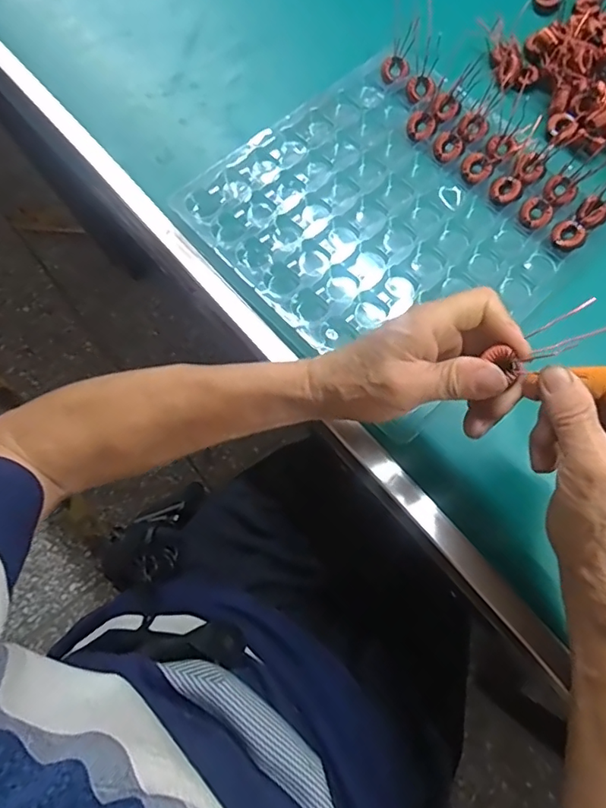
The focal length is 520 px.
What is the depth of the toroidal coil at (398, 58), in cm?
50.2
